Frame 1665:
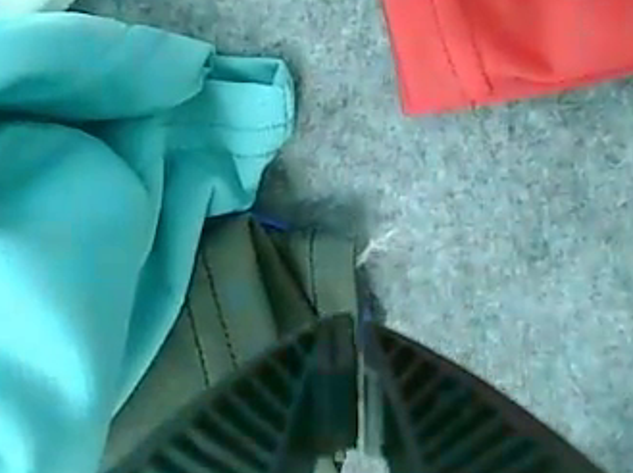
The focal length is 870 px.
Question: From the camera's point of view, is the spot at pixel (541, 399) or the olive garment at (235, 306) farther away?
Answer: the spot at pixel (541, 399)

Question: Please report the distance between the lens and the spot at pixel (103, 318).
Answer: approx. 163 millimeters

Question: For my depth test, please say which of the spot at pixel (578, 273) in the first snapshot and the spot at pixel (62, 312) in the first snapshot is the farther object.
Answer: the spot at pixel (578, 273) in the first snapshot

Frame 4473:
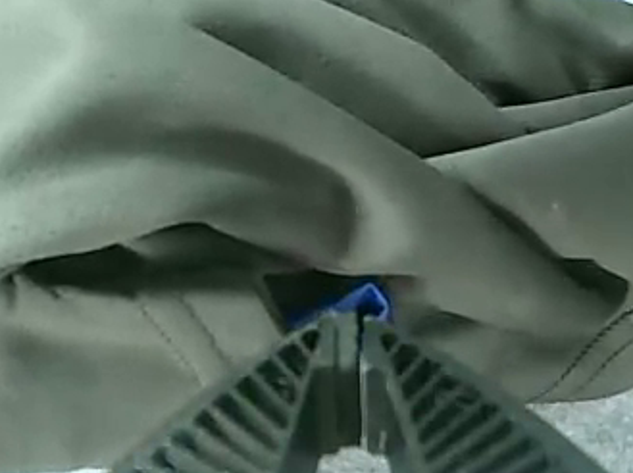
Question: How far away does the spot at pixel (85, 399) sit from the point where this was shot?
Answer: approx. 158 millimeters

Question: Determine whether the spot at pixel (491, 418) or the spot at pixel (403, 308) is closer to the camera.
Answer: the spot at pixel (491, 418)

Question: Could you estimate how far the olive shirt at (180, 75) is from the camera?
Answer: approx. 135 millimeters

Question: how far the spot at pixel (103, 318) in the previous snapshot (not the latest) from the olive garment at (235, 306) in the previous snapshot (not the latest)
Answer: approx. 44 millimeters

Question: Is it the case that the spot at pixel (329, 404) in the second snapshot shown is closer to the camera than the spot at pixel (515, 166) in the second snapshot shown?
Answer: yes

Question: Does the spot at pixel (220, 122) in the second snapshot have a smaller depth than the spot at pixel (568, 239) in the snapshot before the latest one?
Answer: yes

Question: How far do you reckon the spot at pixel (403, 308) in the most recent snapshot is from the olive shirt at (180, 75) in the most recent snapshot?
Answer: approx. 96 millimeters

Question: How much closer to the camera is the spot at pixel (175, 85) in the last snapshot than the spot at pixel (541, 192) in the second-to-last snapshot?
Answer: 85 millimeters

